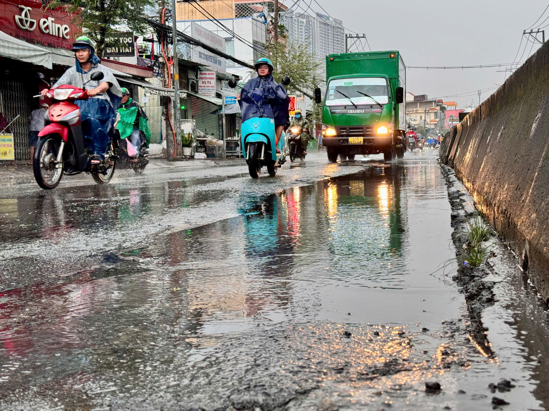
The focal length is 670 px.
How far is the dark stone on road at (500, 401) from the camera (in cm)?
174.5
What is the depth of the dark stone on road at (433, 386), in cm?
185.4
